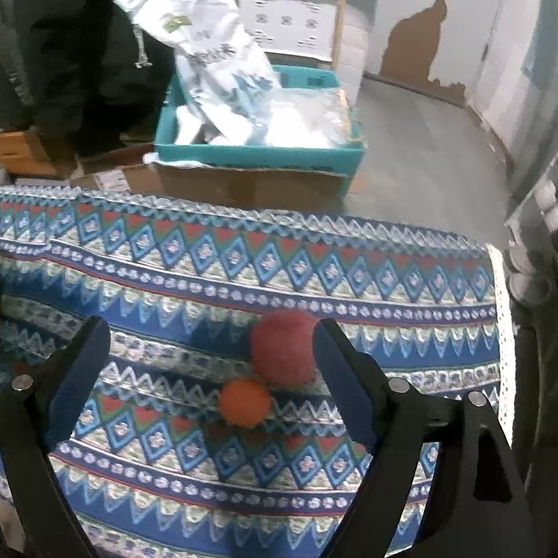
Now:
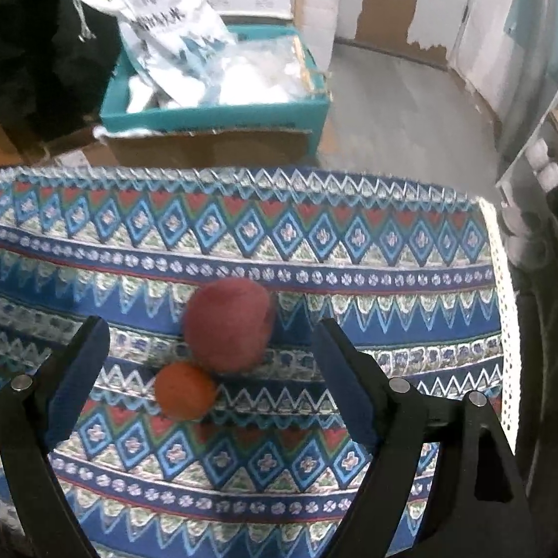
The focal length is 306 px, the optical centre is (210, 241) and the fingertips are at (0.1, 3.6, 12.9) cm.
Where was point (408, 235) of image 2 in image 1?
[427, 277]
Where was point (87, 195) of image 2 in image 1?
[152, 223]
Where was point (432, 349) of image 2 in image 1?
[442, 373]
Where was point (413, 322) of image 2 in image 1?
[428, 350]
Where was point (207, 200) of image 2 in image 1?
[266, 239]
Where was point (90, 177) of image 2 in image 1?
[155, 207]
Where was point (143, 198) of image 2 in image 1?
[207, 232]
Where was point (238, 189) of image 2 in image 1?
[292, 231]
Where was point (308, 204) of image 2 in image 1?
[349, 248]
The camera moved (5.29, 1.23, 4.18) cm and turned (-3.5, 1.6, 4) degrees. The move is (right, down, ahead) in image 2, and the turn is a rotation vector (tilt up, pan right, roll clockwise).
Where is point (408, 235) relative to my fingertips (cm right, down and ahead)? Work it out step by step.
Same point in image 1: (427, 277)
Lens distortion: too large to triangulate
Depth by eye: about 26.2 cm
Right of the camera: about 20.0 cm
Down from the camera: about -0.7 cm
From the fingertips = (right, down, depth) - fingertips = (20.0, -0.7, 26.2) - (0.1, 3.6, 12.9) = (19.9, -4.3, 13.3) cm
Between the fingers? no
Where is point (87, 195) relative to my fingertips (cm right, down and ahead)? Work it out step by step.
Same point in image 1: (152, 223)
Lens distortion: too large to triangulate
Depth by eye: about 30.9 cm
Right of the camera: about -13.3 cm
Down from the camera: about -5.0 cm
From the fingertips = (right, down, depth) - fingertips = (-13.3, -5.0, 30.9) - (0.1, 3.6, 12.9) = (-13.4, -8.6, 18.0) cm
Between the fingers? no
